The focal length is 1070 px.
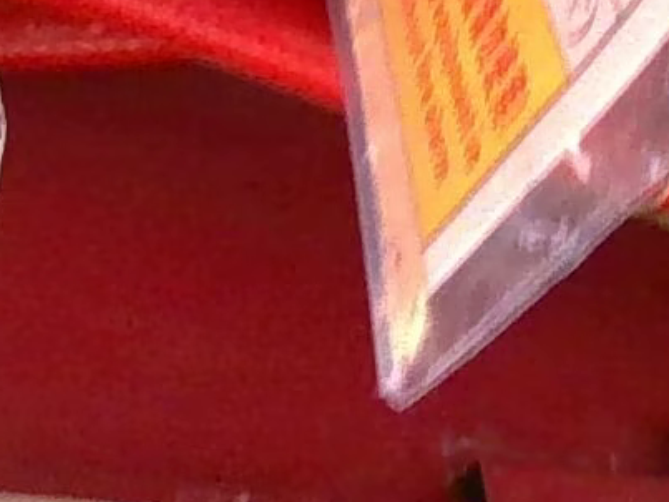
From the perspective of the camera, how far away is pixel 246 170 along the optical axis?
0.990 feet

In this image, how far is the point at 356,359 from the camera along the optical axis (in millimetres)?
289

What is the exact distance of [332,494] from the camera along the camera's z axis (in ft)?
0.881

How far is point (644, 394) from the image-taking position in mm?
334

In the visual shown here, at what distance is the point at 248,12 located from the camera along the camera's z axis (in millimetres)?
222

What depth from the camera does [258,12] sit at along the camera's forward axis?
222mm

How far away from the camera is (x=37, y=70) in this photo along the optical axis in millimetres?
275

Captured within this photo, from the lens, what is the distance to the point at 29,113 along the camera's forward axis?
28.1 cm

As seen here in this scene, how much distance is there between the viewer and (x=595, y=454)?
0.315m
